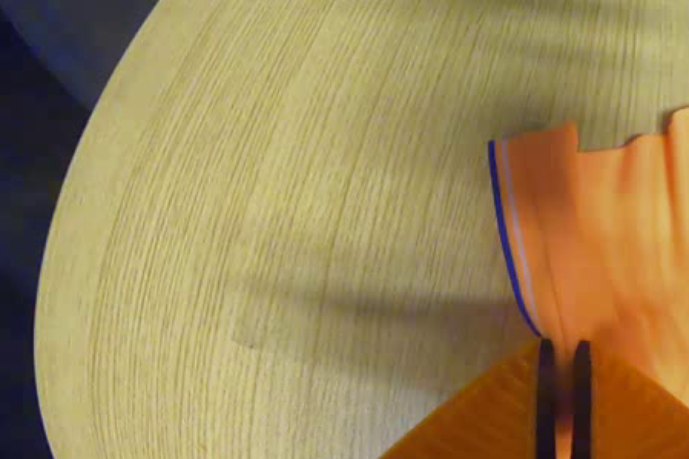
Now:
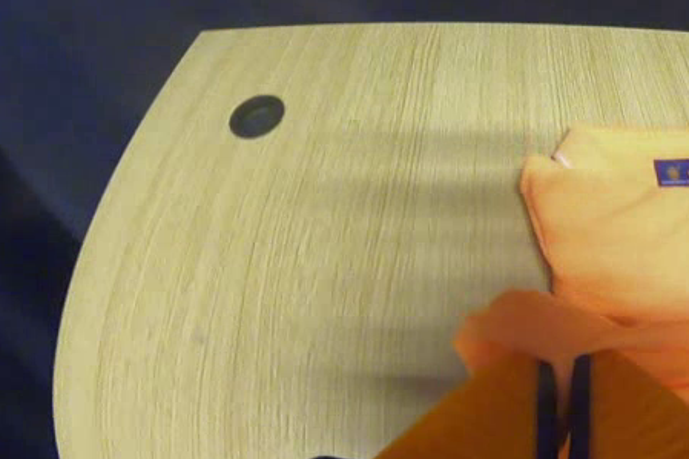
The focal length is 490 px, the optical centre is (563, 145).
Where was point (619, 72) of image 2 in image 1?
out of view
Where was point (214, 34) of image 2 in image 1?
out of view
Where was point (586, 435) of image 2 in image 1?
on the gripper
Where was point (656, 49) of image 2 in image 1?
out of view
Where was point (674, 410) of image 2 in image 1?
on the gripper
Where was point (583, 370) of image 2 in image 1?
on the gripper
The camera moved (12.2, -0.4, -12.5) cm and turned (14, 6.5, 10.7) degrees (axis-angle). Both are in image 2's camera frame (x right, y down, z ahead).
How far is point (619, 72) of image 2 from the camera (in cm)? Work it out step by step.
Match in image 1: out of view, so can't triangulate
Depth: about 48.9 cm
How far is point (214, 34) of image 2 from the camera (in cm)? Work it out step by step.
Match in image 1: out of view, so can't triangulate
Depth: about 49.3 cm
